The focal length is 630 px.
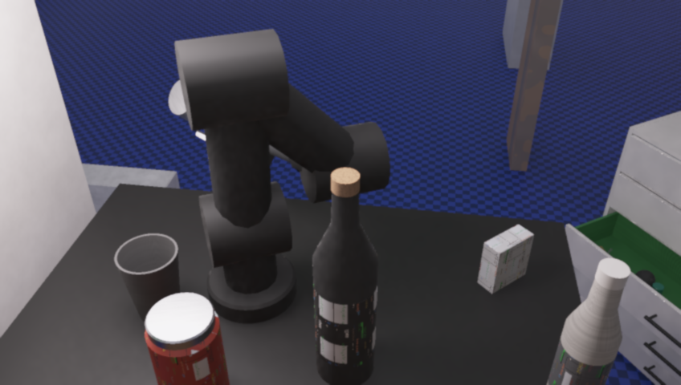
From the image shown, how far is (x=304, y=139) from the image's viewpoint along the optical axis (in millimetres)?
766

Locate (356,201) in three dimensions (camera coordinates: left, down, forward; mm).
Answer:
(-17, 10, 660)

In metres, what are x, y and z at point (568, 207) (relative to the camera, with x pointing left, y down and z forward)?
(-0.955, 0.062, 2.623)

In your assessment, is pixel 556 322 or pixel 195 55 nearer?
pixel 195 55

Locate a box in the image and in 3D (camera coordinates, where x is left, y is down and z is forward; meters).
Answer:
(505,258), at (-0.238, 0.095, 0.900)

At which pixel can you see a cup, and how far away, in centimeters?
[146, 260], 89.0 centimeters

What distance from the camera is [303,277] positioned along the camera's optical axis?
96.0cm

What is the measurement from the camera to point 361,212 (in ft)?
3.584

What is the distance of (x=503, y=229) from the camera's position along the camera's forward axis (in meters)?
1.053

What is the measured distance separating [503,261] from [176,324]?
1.542ft

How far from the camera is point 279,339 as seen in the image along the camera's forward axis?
86.0 centimetres

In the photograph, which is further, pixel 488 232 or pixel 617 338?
pixel 488 232

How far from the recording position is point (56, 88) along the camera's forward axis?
3.519 ft

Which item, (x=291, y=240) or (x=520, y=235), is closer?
(x=291, y=240)

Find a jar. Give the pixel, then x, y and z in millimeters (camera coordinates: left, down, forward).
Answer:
[185, 342], at (166, 160, 669)

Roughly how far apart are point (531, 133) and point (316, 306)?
2.202 m

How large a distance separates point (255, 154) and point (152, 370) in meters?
0.325

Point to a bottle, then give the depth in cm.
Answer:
[345, 289], 69.3 cm

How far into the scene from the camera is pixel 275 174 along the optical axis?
2833mm

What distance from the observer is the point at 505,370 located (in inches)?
32.12

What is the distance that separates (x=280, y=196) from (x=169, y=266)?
175 millimetres
